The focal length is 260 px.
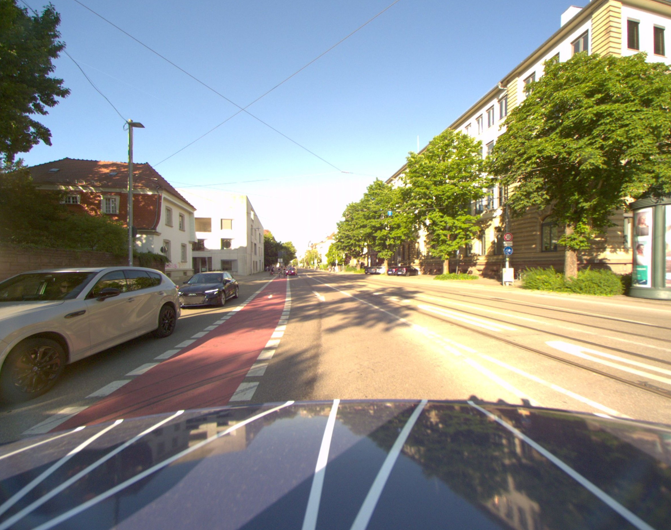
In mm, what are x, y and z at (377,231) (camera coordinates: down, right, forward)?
(-4784, 6082, 37947)

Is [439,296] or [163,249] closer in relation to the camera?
[439,296]

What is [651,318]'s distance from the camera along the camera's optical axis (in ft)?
26.2

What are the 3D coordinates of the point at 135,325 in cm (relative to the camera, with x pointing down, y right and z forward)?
(118, -392, 509)

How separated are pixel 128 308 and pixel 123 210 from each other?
21384 millimetres

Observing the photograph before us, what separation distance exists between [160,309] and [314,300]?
7.27 meters

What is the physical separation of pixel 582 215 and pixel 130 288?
826 inches

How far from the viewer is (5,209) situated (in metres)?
10.8

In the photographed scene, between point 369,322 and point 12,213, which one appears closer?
point 369,322

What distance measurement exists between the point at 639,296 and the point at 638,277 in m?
0.83

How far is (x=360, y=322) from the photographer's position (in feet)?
25.0

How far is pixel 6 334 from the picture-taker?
3.04 metres

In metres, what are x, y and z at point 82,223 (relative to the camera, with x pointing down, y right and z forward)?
(-2.33, -14.07, 14.61)

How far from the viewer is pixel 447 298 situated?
1245 cm

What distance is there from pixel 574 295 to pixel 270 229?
7478 centimetres

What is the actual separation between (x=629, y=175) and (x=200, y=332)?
17.4 m

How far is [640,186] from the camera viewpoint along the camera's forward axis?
35.8 ft

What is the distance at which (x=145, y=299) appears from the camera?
5501 millimetres

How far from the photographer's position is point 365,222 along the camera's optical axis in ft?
135

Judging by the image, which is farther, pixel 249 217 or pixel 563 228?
pixel 249 217

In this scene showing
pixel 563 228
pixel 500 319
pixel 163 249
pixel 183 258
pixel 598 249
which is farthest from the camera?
pixel 183 258

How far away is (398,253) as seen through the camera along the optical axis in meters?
49.6

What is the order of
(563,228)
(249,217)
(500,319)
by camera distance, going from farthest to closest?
(249,217) → (563,228) → (500,319)
